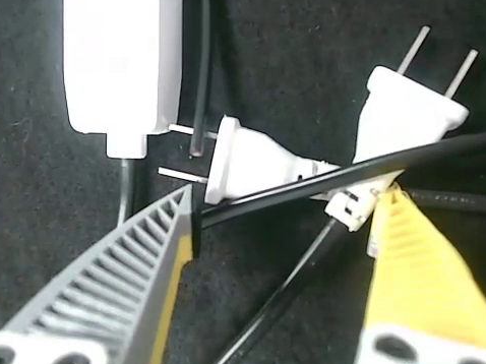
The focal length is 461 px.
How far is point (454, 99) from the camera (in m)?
0.121
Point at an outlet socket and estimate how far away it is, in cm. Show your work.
Pixel: (122, 43)
Edge pixels: (63, 55), (181, 55)
Size in the image = 181 - 63 = 118 px
Actual size ≈ 3.3 cm
Depth = focal length × actual size / size in the image = 461 × 3.3 / 118 = 12.9 cm
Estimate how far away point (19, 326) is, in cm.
7.8
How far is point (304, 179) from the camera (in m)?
0.121
